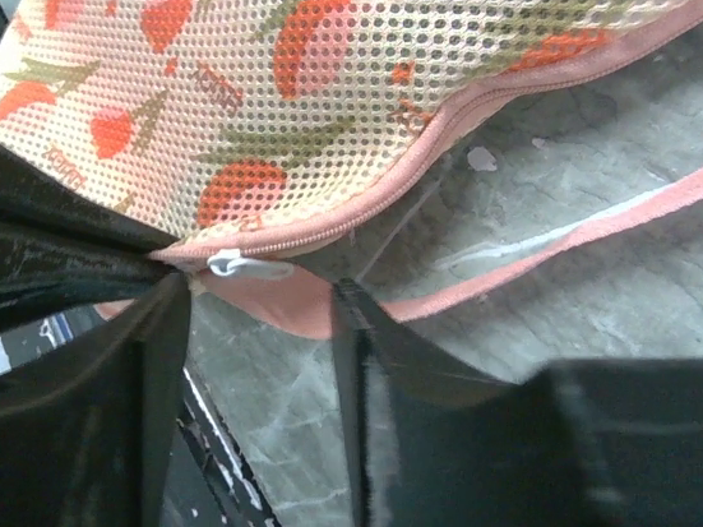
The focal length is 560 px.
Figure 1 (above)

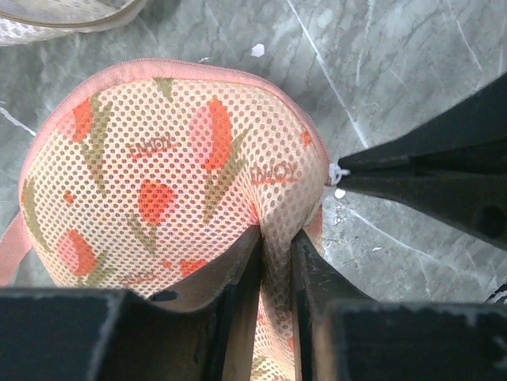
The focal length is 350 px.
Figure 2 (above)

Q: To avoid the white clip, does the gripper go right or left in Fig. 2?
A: Left
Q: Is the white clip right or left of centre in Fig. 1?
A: Left
